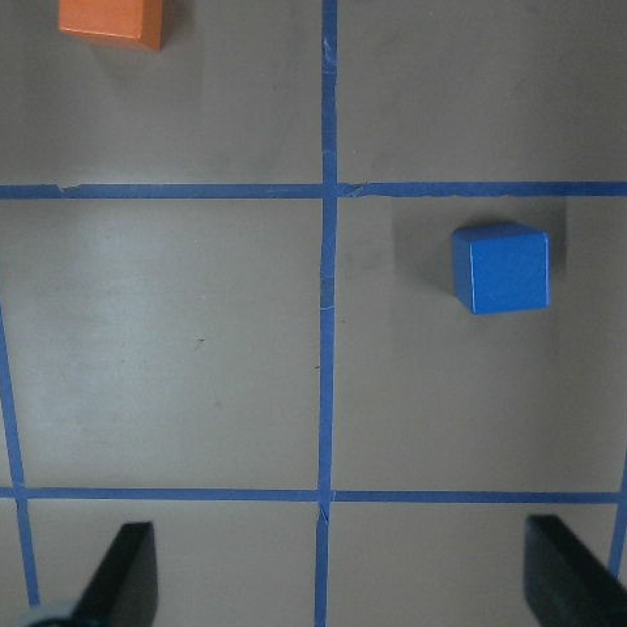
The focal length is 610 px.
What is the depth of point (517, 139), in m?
0.41
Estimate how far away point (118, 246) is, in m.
0.44
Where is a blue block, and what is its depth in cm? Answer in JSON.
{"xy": [502, 260], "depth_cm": 38.1}
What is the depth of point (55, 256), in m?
0.44
